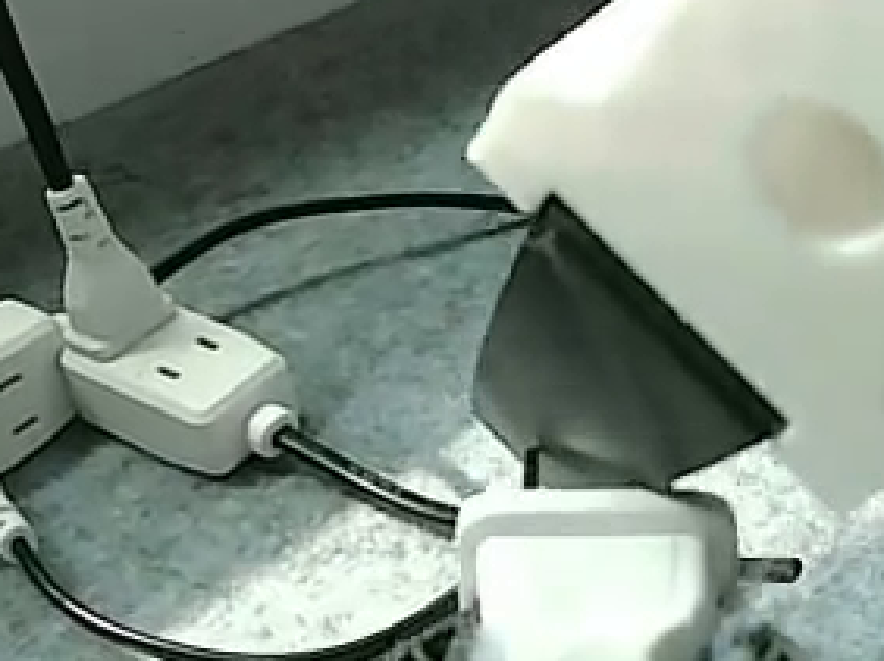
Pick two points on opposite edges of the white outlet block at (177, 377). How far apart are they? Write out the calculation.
Physical size ≈ 3.5 cm
Edges: (142, 450), (206, 321)
Size in pixels = sqrt((206 - 142)^2 + (450 - 321)^2) = 144 px
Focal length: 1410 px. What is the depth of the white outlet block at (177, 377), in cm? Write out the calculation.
Distance = focal length * physical size / size in pixels = 1410 * 3.5 / 144 = 34.3 cm
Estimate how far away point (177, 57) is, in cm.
48.6
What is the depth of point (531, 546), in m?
0.126
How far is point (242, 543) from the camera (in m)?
0.325
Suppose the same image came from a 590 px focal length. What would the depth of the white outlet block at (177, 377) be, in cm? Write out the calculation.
Distance = focal length * physical size / size in pixels = 590 * 3.5 / 144 = 14.3 cm
